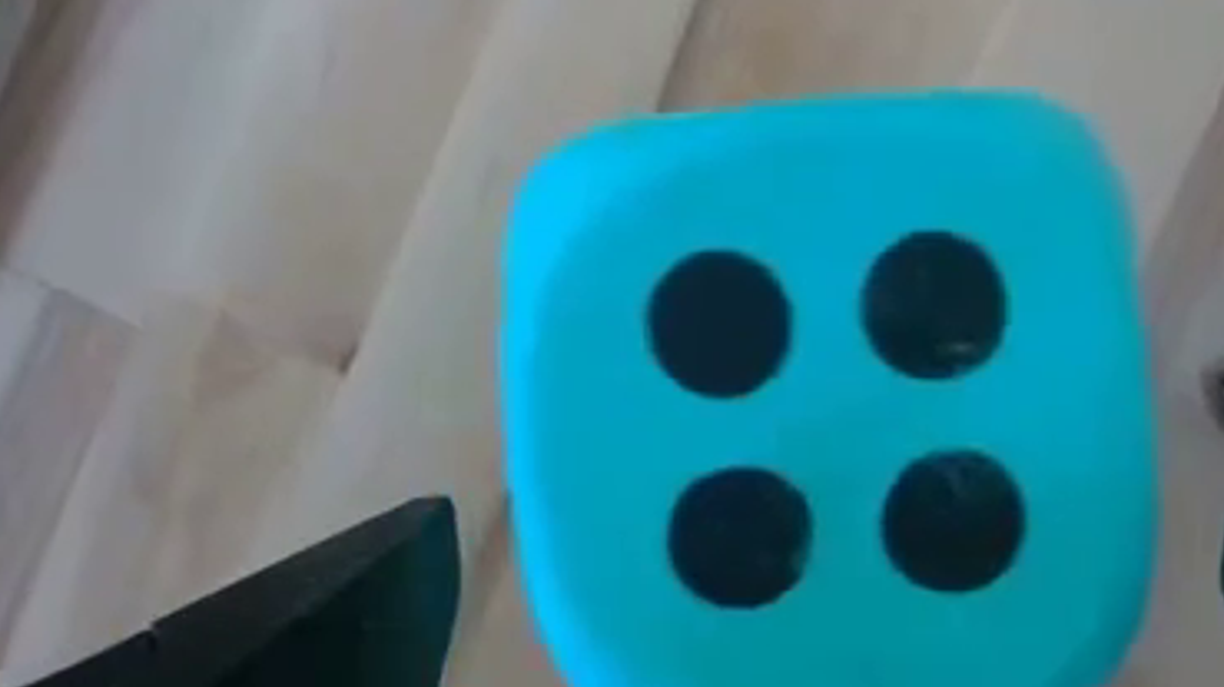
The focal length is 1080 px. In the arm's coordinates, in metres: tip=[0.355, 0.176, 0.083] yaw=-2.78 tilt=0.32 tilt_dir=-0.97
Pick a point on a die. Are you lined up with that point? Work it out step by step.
Die: pixel (824, 373)
Going straight down, the gripper lands at: (847, 504)
Error right in the picture ≈ -0.003 m
Error up in the picture ≈ 0.016 m
Picture right, in the arm's axes = (cos(yaw), sin(yaw)) = (cos(-2.78), sin(-2.78)) = (-0.935, -0.354)
Picture up, in the arm's axes = (-sin(yaw), cos(yaw)) = (0.354, -0.935)
Move = error right · picture right + error up · picture up = -0.003 · (-0.935, -0.354) + 0.016 · (0.354, -0.935) = (0.008, -0.014) m
Target = tip + move = (0.355, 0.176) + (0.008, -0.014) = (0.363, 0.162) m
Length of the move = √(0.008² + (-0.014)²) = 0.016 m
Lined up (within 0.02 m)? 0.016 < 0.02, so yes
